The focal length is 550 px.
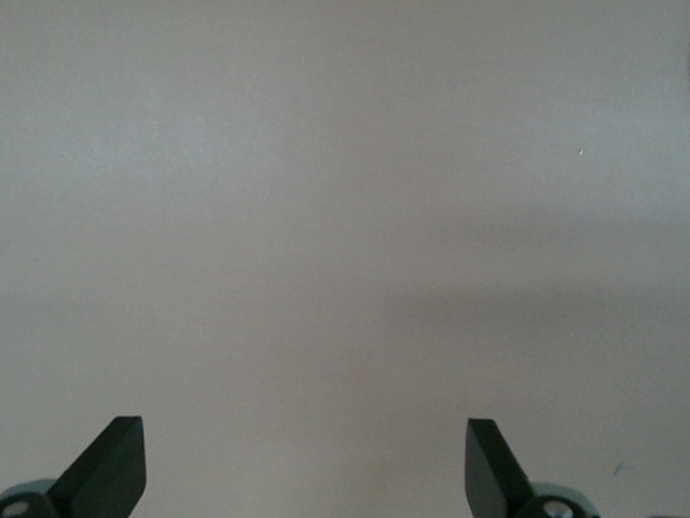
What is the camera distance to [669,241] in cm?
61.4

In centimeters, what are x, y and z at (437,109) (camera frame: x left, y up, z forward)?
(-10.0, 16.3, 59.0)

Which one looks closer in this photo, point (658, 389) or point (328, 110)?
point (328, 110)

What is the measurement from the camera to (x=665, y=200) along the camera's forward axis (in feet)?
1.992

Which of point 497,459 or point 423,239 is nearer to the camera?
point 497,459

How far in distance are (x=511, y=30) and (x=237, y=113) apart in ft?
1.015

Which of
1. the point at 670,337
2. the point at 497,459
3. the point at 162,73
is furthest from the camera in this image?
the point at 670,337

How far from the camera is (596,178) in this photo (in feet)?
1.977

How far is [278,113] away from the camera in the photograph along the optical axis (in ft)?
1.935

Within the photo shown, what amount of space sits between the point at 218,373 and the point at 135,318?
0.114 m

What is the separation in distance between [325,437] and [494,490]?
0.548 metres

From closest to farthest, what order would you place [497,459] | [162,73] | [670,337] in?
[497,459]
[162,73]
[670,337]

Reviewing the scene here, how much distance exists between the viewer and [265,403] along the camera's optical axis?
63.7 cm

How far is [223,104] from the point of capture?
588 mm

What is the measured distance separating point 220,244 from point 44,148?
0.221 m

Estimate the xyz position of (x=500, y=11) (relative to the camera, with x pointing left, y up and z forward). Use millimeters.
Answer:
(-166, 265, 576)

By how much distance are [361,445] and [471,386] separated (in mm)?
146

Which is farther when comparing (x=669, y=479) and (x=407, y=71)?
(x=669, y=479)

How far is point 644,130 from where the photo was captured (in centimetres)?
59.6

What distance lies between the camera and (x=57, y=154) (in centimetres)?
59.4

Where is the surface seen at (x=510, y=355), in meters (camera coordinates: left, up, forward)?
(-0.190, -0.111, 0.631)

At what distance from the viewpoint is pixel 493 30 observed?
57.9 cm

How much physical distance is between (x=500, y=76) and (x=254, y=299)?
1.199 feet
